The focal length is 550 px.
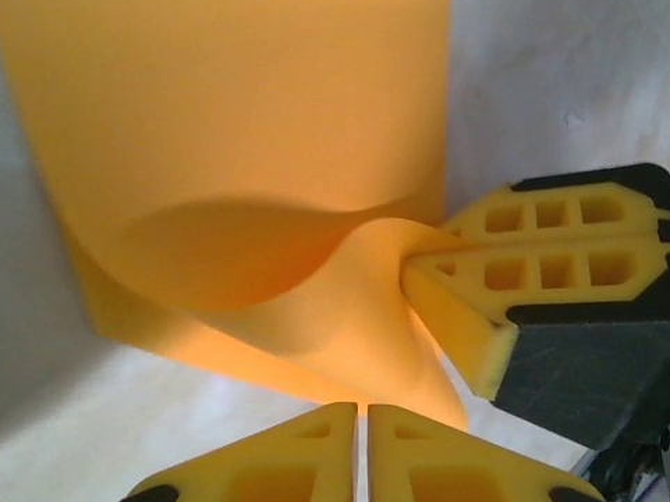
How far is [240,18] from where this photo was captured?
0.099 metres

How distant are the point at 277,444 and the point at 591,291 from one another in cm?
7.7

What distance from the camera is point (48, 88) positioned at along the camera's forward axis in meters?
0.082

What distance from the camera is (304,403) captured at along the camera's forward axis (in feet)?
0.466

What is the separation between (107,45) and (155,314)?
4.8 cm

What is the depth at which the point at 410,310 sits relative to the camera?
153 millimetres

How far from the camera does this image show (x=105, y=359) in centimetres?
10.2

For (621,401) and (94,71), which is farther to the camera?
(621,401)

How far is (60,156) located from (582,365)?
0.111 m

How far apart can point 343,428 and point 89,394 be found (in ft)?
0.164

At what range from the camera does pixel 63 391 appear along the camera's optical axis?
9.8 cm

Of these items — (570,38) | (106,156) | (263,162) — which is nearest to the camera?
(106,156)

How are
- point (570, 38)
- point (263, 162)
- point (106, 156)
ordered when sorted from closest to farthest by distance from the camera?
1. point (106, 156)
2. point (263, 162)
3. point (570, 38)

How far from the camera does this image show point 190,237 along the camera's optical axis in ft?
0.346

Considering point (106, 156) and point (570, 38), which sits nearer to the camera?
point (106, 156)

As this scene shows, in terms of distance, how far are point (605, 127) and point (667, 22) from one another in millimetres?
67

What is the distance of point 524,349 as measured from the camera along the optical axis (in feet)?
0.398

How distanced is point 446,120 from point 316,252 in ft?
0.181

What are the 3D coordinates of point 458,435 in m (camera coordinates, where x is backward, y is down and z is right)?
(-0.078, 0.026, 0.018)

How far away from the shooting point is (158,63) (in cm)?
9.2

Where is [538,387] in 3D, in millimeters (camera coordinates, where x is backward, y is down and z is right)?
(-130, 33, 49)

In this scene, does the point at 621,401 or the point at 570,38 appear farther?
the point at 570,38

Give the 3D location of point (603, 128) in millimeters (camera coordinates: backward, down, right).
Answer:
(-220, -51, 112)
